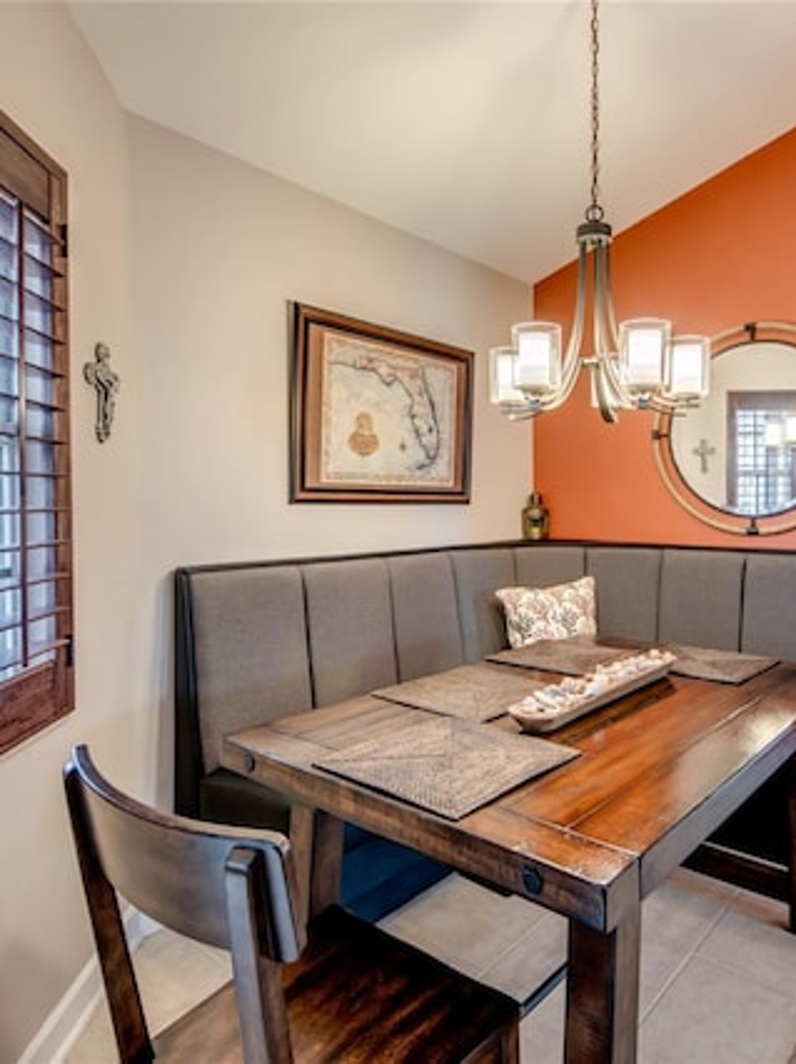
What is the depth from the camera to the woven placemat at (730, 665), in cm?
224.4
